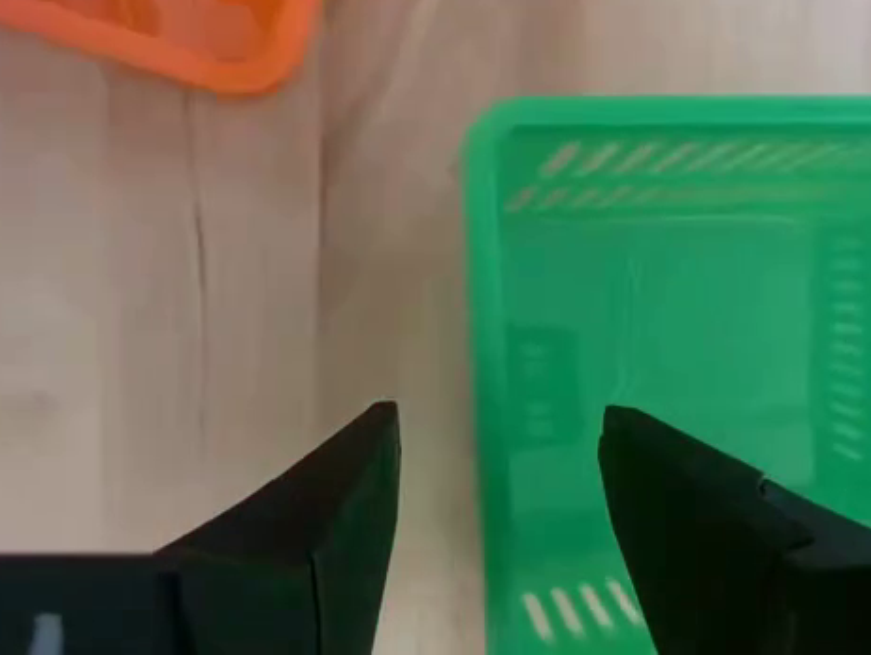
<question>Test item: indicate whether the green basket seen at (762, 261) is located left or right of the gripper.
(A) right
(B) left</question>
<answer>A</answer>
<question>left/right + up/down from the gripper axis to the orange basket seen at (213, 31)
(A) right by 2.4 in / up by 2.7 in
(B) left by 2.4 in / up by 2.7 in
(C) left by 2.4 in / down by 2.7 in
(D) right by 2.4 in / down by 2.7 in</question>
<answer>B</answer>
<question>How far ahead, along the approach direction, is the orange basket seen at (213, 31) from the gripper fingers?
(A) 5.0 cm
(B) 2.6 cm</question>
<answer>A</answer>
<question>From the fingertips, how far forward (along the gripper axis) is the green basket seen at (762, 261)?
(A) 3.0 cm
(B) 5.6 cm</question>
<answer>B</answer>
